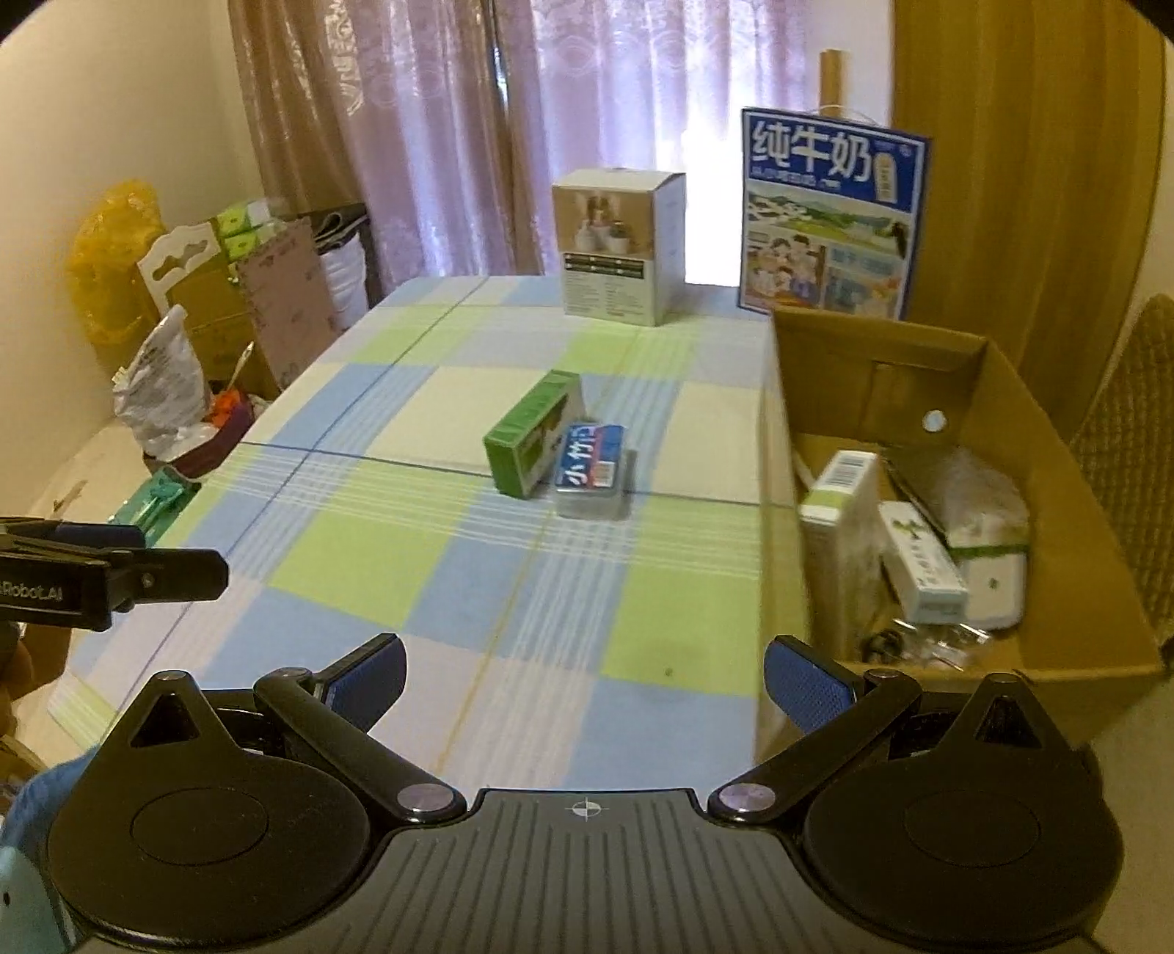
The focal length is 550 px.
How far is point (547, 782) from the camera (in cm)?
29.2
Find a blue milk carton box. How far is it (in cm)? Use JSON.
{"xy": [828, 217], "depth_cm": 53.8}
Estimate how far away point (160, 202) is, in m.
1.215
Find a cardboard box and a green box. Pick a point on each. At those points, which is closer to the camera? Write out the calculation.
Cardboard box: at (976, 352), depth ≈ 38.3 cm
Green box: at (531, 442), depth ≈ 45.5 cm
Depths: 38.3 < 45.5
Closer: cardboard box
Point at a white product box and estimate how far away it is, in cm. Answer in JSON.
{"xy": [621, 245], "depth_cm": 60.9}
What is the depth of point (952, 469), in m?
0.359
